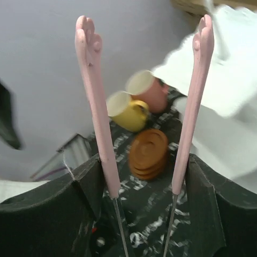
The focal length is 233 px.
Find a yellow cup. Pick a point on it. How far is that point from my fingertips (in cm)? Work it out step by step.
Where the fingertips would meet: at (144, 158), depth: about 14.9 cm
Yellow cup: at (126, 112), depth: about 58.8 cm
Forward = object depth - fingertip depth = 58.8 - 14.9 = 43.9 cm
Right of the fingertips: about -6.8 cm
Down from the fingertips: about -6.5 cm
Straight-line distance = sqrt(forward^2 + right^2 + down^2) = sqrt(43.9^2 + (-6.8)^2 + (-6.5)^2) = 44.9 cm
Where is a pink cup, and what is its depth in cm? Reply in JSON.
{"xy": [149, 90], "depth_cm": 58.1}
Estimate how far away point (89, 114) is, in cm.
76.9
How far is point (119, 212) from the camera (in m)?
0.547
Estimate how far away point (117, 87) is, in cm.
75.7
